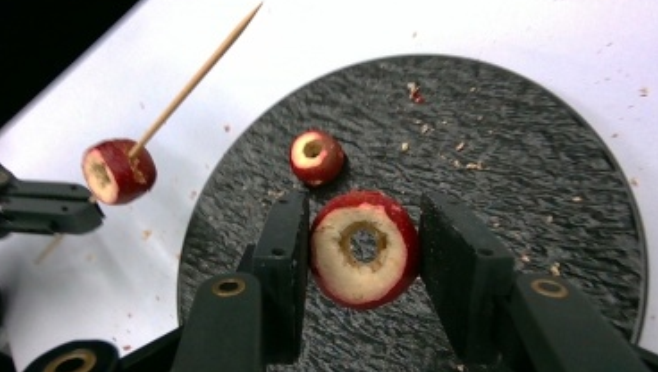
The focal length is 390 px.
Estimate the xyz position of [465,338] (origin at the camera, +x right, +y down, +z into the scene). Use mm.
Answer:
(26, 29, 74)

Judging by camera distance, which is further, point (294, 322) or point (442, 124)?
point (442, 124)

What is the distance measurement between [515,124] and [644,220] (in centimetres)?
6.5

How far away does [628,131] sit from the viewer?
17.6 cm

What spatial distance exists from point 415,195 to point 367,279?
10.3cm

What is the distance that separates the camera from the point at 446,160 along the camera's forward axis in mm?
192

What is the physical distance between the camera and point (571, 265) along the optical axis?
14.6 centimetres

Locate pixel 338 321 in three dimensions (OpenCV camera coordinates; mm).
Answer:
(5, 62, 178)

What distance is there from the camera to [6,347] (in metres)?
0.265

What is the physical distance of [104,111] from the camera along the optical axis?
35.5 cm

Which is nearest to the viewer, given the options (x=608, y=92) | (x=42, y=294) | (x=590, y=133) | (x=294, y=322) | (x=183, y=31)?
(x=294, y=322)

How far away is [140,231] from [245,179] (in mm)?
97

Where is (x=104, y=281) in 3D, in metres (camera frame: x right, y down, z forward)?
(-0.149, 0.064, 0.258)

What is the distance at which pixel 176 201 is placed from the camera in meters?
0.267

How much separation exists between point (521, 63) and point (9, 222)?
289 mm

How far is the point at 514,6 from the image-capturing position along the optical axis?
9.19 inches

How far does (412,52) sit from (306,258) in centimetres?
19.5

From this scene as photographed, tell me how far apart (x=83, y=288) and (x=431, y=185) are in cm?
23.9

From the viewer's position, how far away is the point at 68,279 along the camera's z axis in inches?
10.68

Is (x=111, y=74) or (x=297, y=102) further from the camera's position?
(x=111, y=74)

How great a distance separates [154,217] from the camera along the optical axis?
268mm

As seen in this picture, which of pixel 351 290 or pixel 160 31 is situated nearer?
pixel 351 290

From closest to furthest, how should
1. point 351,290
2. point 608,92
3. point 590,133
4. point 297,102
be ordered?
point 351,290, point 590,133, point 608,92, point 297,102
